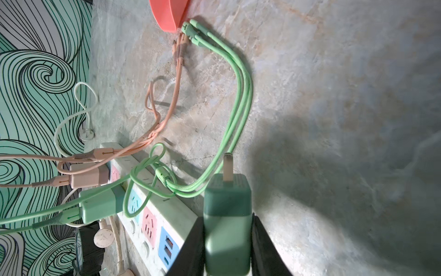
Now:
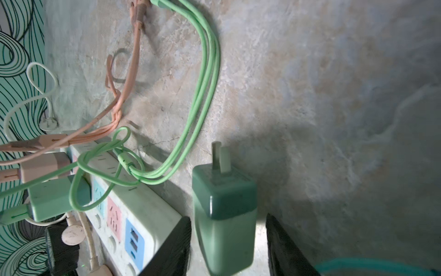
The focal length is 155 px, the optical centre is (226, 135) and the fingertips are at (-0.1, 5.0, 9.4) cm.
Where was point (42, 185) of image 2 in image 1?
[93, 192]
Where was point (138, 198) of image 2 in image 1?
[172, 208]
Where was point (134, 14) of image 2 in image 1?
[177, 51]
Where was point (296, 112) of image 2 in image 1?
[322, 143]
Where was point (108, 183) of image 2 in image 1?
[146, 193]
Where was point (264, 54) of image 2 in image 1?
[293, 92]
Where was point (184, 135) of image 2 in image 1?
[218, 156]
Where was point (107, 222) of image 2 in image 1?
[141, 228]
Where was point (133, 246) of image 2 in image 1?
[167, 253]
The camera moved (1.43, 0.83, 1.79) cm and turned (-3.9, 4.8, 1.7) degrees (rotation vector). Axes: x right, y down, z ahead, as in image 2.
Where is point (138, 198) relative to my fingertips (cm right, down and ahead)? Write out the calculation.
Same point in image 1: (172, 208)
Lens distortion: small
With the camera's turn undone = (172, 208) rotated by (3.9, -4.8, -1.7) degrees = (161, 199)
Disparity in x = 161 - 138 = 23 px
Pixels from centre = 161 - 226 = -65 px
Depth = (focal length × move right - pixels from centre × move ahead) / disparity = (155 × 1.43 - (-65) × 1.79) / 23 = (221.65 - (-116.35)) / 23 = 338 / 23 = 14.7 cm
Right of the camera ≈ -8.4 cm
Down from the camera ≈ 5.5 cm
From the fingertips = (right, down, depth) - fingertips = (-8.4, 5.5, 14.7) - (-0.1, 5.0, 9.4) = (-8.3, 0.5, 5.3) cm
If I closed now, would that point be between the fingertips? no
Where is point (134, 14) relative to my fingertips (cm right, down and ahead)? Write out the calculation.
Same point in image 1: (177, 51)
Lens distortion: small
With the camera's turn undone = (177, 51) rotated by (3.9, -4.8, -1.7) degrees = (157, 36)
Disparity in x = 157 - 134 = 23 px
Pixels from centre = 157 - 226 = -69 px
Depth = (focal length × move right - pixels from centre × move ahead) / disparity = (155 × 1.43 - (-69) × 1.79) / 23 = (221.65 - (-123.51)) / 23 = 345.16 / 23 = 15.0 cm
Right of the camera ≈ -8.9 cm
Down from the camera ≈ -11.0 cm
From the fingertips = (right, down, depth) - fingertips = (-8.9, -11.0, 15.0) - (-0.1, 5.0, 9.4) = (-8.8, -16.0, 5.6) cm
If I closed now, would that point be between the fingertips? no
